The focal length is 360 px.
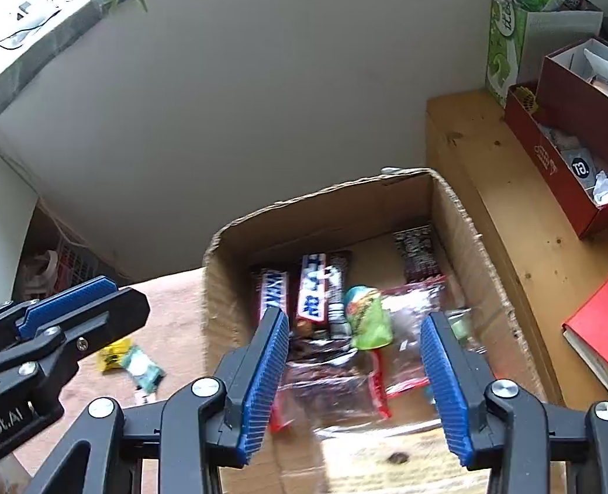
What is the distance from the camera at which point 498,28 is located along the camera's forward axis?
51.1 cm

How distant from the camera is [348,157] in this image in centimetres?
81.8

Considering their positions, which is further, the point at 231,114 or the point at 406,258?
the point at 231,114

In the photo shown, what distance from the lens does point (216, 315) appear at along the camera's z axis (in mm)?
233

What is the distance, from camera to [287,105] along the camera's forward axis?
670mm

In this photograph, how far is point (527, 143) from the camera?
0.545 m

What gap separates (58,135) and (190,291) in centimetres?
59.2

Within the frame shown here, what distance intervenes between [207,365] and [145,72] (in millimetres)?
563

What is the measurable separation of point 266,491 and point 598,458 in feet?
0.661

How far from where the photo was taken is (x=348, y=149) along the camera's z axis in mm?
798

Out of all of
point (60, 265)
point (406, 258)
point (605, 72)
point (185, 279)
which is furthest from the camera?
point (60, 265)

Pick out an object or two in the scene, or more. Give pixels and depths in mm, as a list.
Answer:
- wooden table (525, 221): 504 mm
- green-white wrapper (139, 365): 284 mm
- green packet (370, 318): 217 mm
- green carton (510, 34): 483 mm
- pale flat packet (396, 473): 166 mm
- open cardboard box (466, 233): 201 mm

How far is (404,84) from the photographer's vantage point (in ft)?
2.156

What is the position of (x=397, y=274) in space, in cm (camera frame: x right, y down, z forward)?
(6.9, 2.1, 25.8)

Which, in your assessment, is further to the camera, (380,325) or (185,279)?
(185,279)

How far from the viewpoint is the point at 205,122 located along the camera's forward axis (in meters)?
0.673

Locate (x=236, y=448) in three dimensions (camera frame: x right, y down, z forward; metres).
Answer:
(-0.016, 0.043, 0.068)

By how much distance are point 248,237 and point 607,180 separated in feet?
1.757
